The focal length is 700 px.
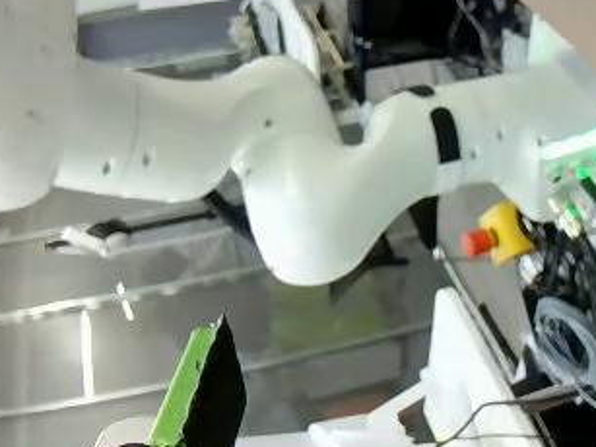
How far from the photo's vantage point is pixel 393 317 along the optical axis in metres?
4.01

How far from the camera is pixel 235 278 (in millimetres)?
3746

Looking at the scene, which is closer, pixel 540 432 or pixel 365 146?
pixel 365 146

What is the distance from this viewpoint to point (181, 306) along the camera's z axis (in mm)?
3586

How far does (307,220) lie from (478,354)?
462mm

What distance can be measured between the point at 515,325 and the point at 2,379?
2.77m

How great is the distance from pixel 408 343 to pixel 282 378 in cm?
73.9

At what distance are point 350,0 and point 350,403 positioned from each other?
2221 mm

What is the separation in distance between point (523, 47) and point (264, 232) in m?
1.86

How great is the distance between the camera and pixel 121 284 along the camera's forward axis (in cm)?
363.2

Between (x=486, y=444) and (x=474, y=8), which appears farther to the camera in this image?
(x=474, y=8)

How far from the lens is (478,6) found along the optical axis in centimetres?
249.4

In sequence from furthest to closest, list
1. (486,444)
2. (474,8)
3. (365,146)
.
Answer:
(474,8) > (486,444) > (365,146)

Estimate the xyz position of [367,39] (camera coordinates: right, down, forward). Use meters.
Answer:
(0.260, -0.694, 2.635)

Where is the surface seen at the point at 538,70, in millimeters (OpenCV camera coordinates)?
(260, -163, 729)

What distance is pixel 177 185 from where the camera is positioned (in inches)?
25.15

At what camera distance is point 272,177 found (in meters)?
0.66

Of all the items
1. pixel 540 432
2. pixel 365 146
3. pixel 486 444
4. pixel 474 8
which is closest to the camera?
pixel 365 146

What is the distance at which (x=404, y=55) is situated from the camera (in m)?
2.78

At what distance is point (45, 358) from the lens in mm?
3279

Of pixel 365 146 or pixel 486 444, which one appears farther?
pixel 486 444

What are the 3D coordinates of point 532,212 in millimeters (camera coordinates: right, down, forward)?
(265, -9, 777)

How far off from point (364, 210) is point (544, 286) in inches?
14.78
